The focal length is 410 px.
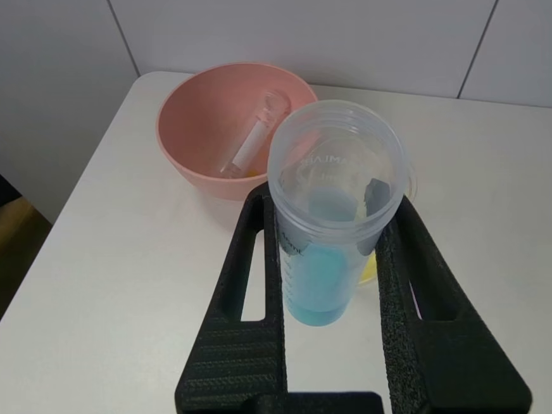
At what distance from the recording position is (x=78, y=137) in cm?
68.6

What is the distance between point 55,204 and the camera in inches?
36.44

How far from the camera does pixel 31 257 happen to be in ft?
4.16

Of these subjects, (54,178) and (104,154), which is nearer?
(104,154)

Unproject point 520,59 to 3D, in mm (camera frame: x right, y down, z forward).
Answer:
(257, -156, 419)

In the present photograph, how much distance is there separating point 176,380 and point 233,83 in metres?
0.28

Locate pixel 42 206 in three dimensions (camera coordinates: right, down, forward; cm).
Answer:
(-53.5, -0.2, 95.0)

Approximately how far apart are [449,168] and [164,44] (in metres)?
0.35

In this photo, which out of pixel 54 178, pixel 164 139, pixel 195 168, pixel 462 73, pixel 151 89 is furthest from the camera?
pixel 54 178

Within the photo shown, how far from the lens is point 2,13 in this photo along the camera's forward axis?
0.50 meters

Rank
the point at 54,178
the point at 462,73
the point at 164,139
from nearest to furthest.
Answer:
the point at 164,139, the point at 462,73, the point at 54,178

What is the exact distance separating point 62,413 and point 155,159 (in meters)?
0.25

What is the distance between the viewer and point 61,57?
21.28 inches

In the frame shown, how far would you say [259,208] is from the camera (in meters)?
0.12

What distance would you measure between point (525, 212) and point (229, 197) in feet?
0.94

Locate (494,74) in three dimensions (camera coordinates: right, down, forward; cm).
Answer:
(24.1, -14.6, 43.9)

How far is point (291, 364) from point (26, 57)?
0.53 meters

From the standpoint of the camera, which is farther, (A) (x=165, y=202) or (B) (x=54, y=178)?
(B) (x=54, y=178)

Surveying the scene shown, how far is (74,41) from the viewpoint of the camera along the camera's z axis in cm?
51.3

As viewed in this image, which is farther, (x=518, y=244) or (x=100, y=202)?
(x=100, y=202)

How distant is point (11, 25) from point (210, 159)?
321mm

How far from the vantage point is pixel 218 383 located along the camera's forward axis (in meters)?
0.07

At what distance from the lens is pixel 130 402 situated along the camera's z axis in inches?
12.57
